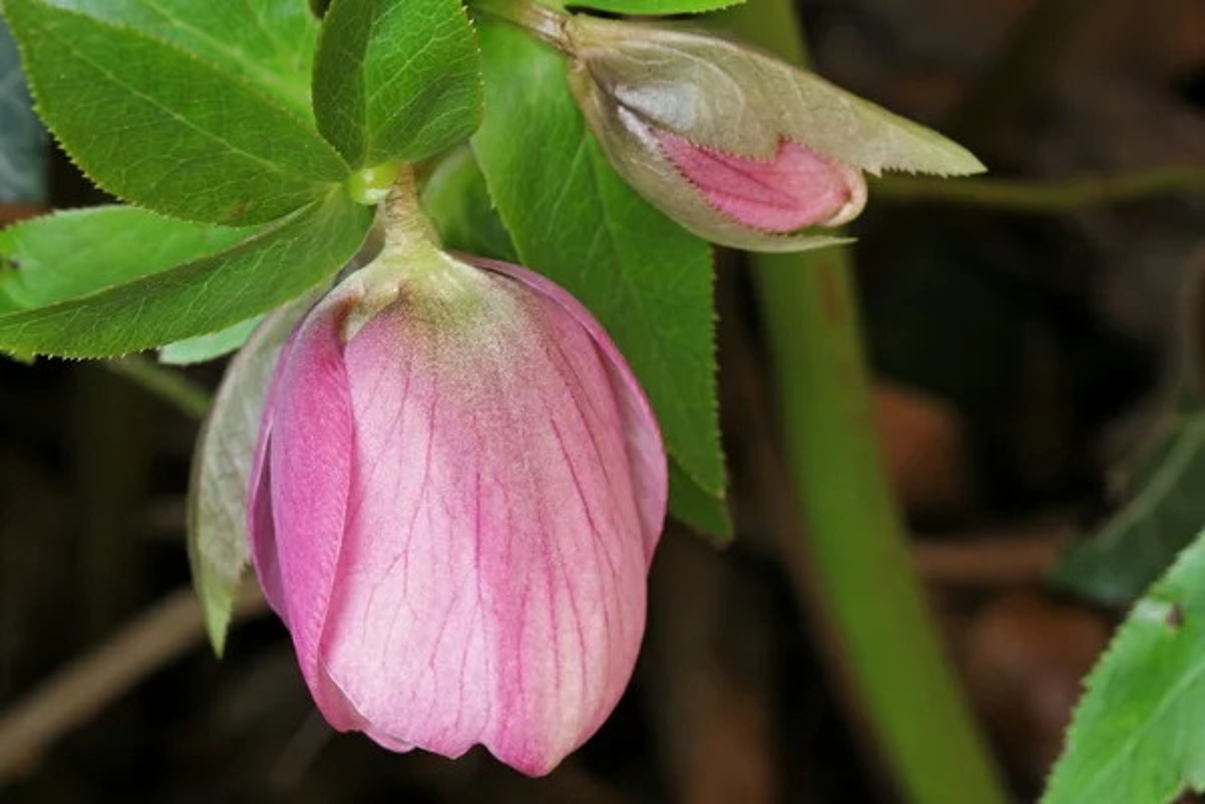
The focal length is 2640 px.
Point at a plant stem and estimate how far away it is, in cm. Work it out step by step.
Pixel: (163, 384)
Opposite edges: (105, 360), (207, 407)
Span in pixels = √((207 − 105)² + (407 − 360)²) = 112 px
True span ≈ 1.2 cm
Depth = focal length × true span / span in pixels = 2640 × 1.2 / 112 = 28.3 cm
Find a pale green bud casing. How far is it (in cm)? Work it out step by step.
Pixel: (736, 125)
Opposite edges: (571, 77), (981, 169)
Span in pixels = √((981 − 571)² + (169 − 77)²) = 420 px
True span ≈ 3.2 cm
Depth = focal length × true span / span in pixels = 2640 × 3.2 / 420 = 20.1 cm
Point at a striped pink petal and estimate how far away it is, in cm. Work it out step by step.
Pixel: (770, 185)
Opposite edges: (665, 153), (862, 204)
Span in pixels = √((862 − 665)² + (204 − 153)²) = 203 px
True span ≈ 1.6 cm
Depth = focal length × true span / span in pixels = 2640 × 1.6 / 203 = 20.8 cm
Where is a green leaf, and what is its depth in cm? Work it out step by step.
Pixel: (603, 246)
Opposite edges: (483, 25), (724, 487)
Span in pixels = √((724 − 483)² + (487 − 25)²) = 521 px
True span ≈ 4.3 cm
Depth = focal length × true span / span in pixels = 2640 × 4.3 / 521 = 21.8 cm
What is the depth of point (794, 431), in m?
0.290
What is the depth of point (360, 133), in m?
0.195
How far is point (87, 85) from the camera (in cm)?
18.2
